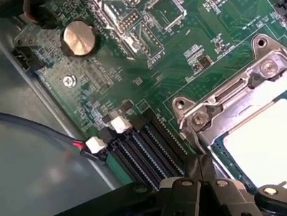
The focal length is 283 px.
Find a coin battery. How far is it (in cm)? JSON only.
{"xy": [79, 39], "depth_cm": 16.3}
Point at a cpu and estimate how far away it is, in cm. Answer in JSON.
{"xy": [278, 141], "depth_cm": 14.9}
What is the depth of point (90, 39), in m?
0.161
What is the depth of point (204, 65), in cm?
15.7
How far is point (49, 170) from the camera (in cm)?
14.4
